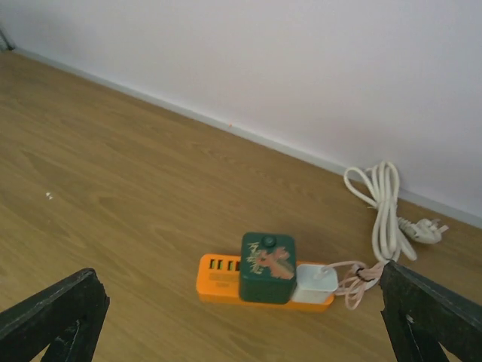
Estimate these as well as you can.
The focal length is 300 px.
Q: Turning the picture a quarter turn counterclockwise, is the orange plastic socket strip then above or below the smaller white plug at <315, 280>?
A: below
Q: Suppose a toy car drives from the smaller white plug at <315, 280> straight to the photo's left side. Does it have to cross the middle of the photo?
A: yes
